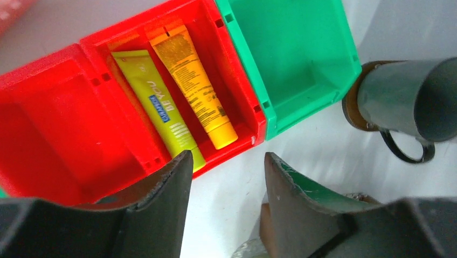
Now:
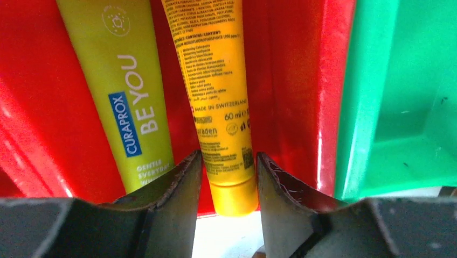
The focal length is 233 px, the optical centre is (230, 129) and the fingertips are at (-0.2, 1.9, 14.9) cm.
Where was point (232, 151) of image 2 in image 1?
[212, 109]
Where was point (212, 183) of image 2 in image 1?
[207, 130]
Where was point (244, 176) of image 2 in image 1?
[223, 120]
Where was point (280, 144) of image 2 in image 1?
[234, 100]
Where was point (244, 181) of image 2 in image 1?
[224, 123]
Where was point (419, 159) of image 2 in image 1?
[314, 93]
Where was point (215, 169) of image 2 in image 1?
[207, 121]
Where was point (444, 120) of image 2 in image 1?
[317, 70]
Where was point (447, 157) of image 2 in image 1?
[327, 87]
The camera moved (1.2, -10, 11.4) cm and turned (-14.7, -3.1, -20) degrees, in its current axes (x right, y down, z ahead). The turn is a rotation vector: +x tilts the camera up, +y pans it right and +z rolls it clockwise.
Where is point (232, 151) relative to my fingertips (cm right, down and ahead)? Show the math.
In image 1: (212, 109)
Lens distortion: small
Without the rotation = (212, 109) rotated by (14.7, 3.1, 20) degrees = (243, 44)
Disparity in y = 44 − 151 = -107 px
Pixels from centre = 44 − 129 = -85 px
Depth = (focal length × move down − pixels from centre × move ahead) / disparity = (233 × (-10) − (-85) × 11.4) / (-107) = (-2330 − (-969)) / (-107) = -1361 / (-107) = 12.7 cm
Right of the camera = (x − centre x) × depth / focal length = (232 − 230) × 12.7 / 233 = 0.1 cm
Down from the camera = (y − centre y) × depth / focal length = (151 − 129) × 12.7 / 233 = 1.2 cm
From the fingertips = (right, down, depth) − fingertips = (0.1, 1.2, 12.7) − (-0.2, 1.9, 14.9) = (0.3, -0.7, -2.2) cm
Between the fingers? no
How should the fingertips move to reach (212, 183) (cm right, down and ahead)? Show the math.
In image 1: (207, 130)
Lens distortion: small
Without the rotation = (207, 130) rotated by (14.7, 3.1, 20) degrees = (231, 64)
Disparity in y = 64 − 183 = -119 px
Pixels from centre = 64 − 129 = -65 px
Depth = (focal length × move down − pixels from centre × move ahead) / disparity = (233 × (-10) − (-65) × 11.4) / (-119) = (-2330 − (-741)) / (-119) = -1589 / (-119) = 13.4 cm
Right of the camera = (x − centre x) × depth / focal length = (212 − 230) × 13.4 / 233 = -1.0 cm
Down from the camera = (y − centre y) × depth / focal length = (183 − 129) × 13.4 / 233 = 3.1 cm
From the fingertips = (right, down, depth) − fingertips = (-1.0, 3.1, 13.4) − (-0.2, 1.9, 14.9) = (-0.8, 1.2, -1.5) cm
Between the fingers? yes
